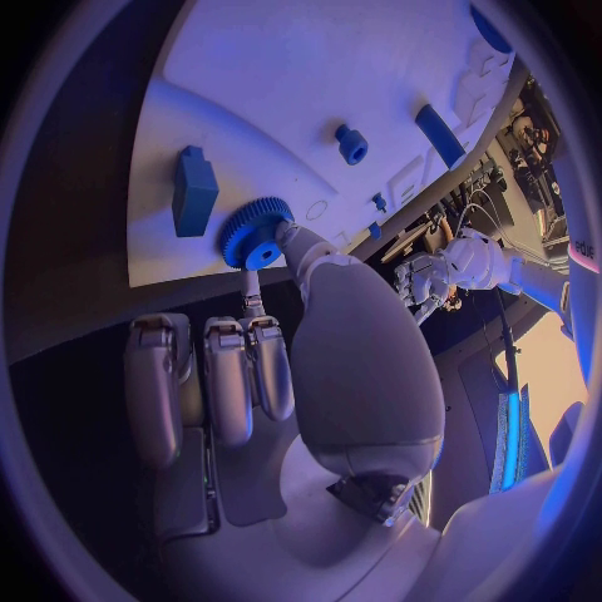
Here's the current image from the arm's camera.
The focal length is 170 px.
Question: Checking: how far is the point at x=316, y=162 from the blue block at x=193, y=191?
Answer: 66 millimeters.

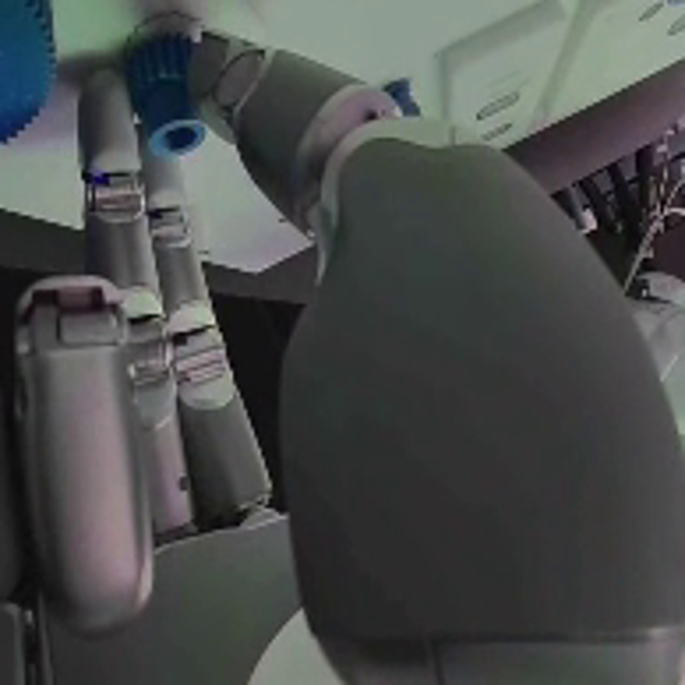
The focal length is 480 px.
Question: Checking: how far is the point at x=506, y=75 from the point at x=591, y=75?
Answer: 83 millimeters.

